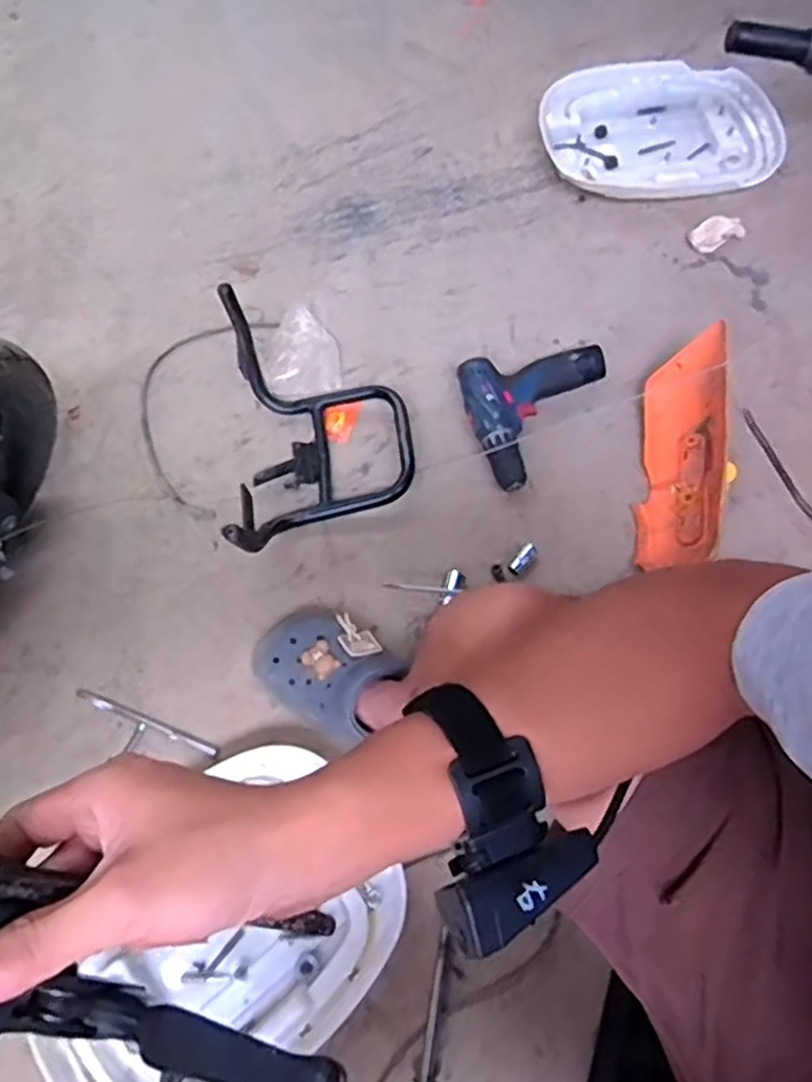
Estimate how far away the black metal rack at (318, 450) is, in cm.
88.5
